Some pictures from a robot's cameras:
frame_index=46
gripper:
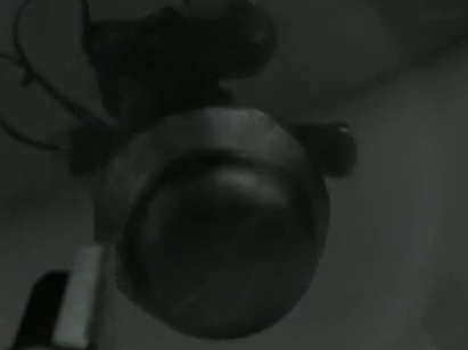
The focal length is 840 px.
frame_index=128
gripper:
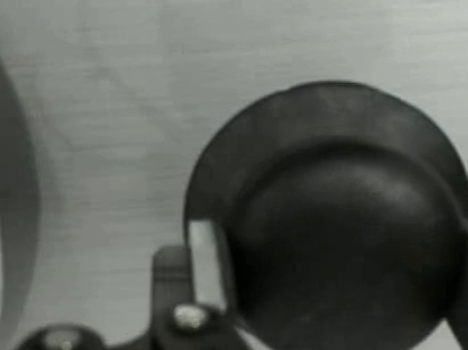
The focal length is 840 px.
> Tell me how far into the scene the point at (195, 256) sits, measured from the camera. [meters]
0.150 meters
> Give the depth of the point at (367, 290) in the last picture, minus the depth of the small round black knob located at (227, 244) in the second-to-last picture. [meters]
-0.039 meters
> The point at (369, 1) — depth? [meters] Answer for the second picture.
0.361 meters
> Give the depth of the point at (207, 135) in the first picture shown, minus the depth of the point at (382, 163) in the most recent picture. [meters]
0.041 meters
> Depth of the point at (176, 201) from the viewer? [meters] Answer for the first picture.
0.196 meters
